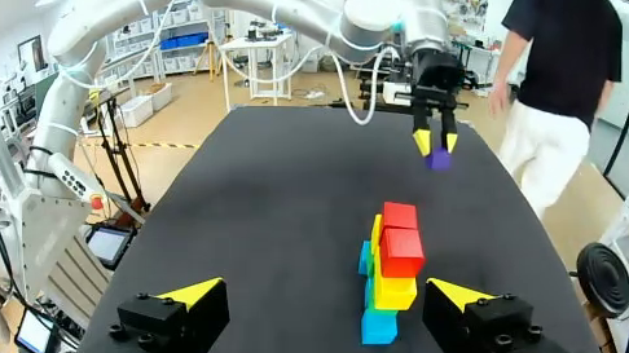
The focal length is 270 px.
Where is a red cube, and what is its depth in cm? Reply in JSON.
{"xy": [400, 247], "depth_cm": 20.7}
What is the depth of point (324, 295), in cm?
29.5
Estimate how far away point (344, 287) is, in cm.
30.5
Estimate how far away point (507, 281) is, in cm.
31.0
